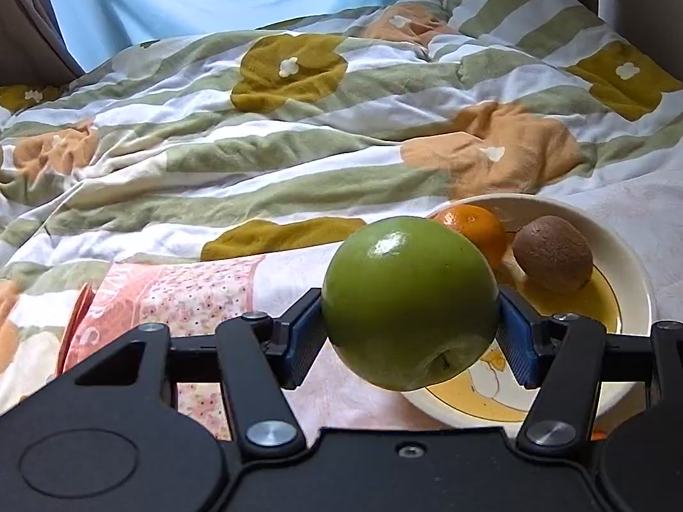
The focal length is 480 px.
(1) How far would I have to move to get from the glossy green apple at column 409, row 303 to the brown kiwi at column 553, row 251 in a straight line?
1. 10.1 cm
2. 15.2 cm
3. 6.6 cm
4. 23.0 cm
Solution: 4
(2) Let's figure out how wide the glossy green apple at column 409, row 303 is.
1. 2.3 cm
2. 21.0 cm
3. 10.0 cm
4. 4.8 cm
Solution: 4
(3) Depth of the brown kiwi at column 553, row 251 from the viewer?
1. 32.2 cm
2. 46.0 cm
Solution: 1
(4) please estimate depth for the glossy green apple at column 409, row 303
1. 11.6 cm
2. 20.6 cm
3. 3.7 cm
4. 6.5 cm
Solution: 1
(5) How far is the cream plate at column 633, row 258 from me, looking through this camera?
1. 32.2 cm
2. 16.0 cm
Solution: 1
